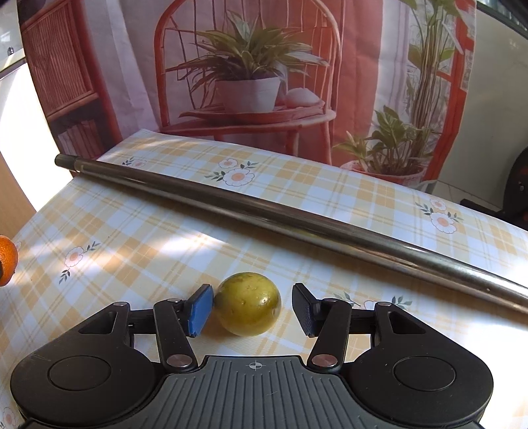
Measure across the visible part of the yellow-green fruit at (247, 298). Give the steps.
Real span ≈ 4.3 cm
Endpoints: (247, 272), (247, 335)
Span in the image = 335 - 272 = 63 px
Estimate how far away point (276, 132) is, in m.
0.557
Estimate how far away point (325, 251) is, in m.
0.221
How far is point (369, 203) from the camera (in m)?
0.263
